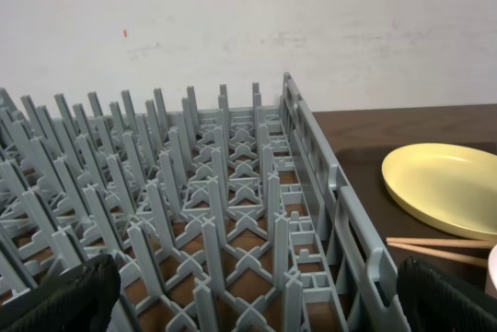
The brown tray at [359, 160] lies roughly 15.0 inches from the fingertips.
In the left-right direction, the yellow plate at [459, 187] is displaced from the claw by 10.3 inches right.
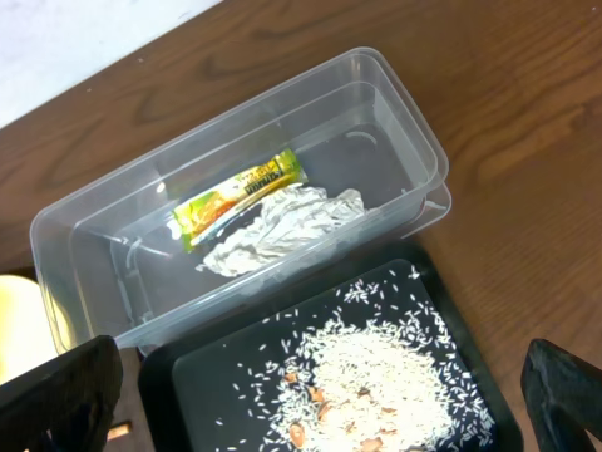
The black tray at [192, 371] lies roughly 12.6 inches from the fingertips.
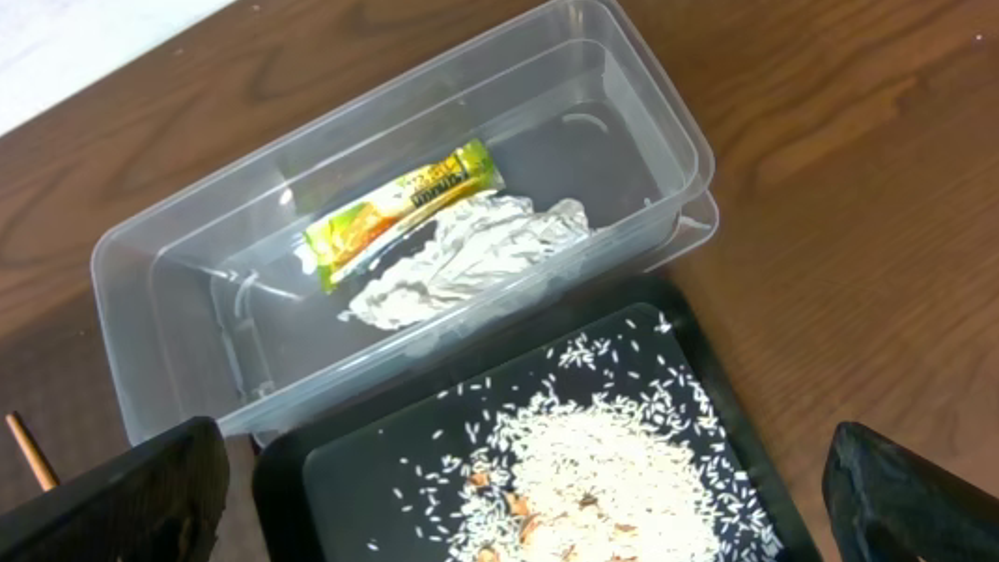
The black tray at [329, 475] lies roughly 12.7 inches from the fingertips.
